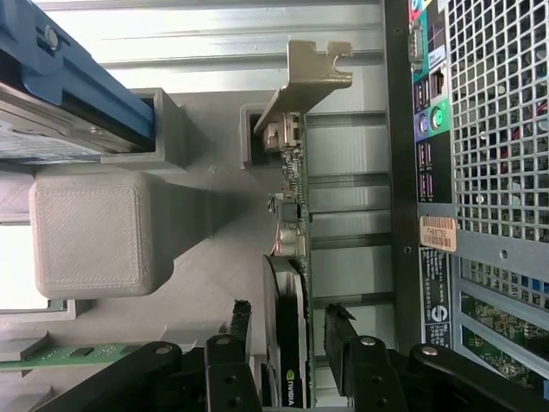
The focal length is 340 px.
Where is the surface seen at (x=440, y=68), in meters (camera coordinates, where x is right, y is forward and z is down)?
(0.085, 0.173, -0.070)

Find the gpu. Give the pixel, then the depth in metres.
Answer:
[291,258], 0.150 metres

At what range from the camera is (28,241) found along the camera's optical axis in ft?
0.638

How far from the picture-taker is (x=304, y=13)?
219mm

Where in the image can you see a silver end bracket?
(306, 78)

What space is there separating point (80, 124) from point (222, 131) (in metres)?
0.104

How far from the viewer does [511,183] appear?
0.129 meters

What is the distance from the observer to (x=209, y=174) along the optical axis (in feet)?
0.705

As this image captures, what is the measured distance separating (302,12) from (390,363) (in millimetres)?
211

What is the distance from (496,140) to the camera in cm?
13.6

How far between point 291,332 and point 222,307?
86mm

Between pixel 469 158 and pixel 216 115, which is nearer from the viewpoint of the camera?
pixel 469 158

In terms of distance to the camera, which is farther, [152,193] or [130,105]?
[130,105]

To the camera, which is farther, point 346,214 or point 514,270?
point 346,214

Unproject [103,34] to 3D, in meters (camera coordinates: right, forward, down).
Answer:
(-0.110, 0.216, -0.110)

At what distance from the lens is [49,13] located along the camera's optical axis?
21.5cm

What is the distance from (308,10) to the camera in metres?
0.219

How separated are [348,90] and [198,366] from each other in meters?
0.188

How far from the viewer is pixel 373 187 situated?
0.733 ft
